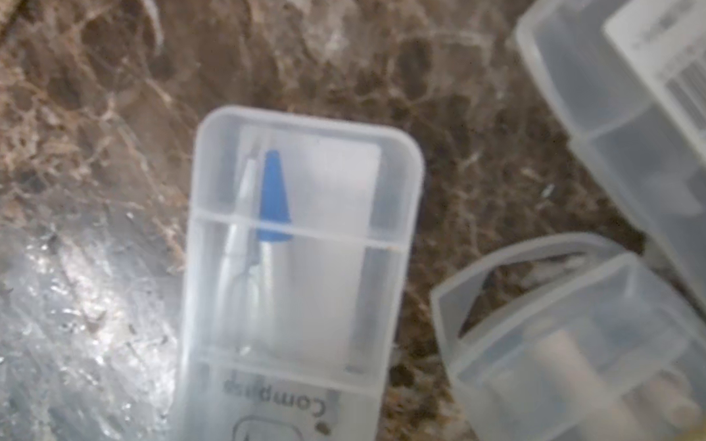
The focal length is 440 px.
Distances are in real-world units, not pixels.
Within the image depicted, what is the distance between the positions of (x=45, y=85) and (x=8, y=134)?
1.4 centimetres

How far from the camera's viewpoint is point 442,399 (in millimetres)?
103

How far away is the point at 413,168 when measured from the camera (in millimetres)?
97

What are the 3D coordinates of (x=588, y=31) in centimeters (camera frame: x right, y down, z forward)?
(3.6, -2.7, 7.8)

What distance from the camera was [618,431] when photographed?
0.089m

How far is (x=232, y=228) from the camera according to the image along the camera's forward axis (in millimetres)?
96

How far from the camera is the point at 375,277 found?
0.324 ft

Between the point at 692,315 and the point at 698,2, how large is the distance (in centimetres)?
4.7

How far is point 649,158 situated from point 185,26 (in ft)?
0.289

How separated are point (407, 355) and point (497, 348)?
1.9 cm

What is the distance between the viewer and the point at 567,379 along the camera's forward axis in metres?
0.090

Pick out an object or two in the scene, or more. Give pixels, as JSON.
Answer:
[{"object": "clear compass set case", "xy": [293, 332]}]

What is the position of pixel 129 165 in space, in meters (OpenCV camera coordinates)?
(-0.051, -0.012, 0.094)

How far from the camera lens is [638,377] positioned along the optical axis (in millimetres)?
89

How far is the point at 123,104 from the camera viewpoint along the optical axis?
0.093 meters
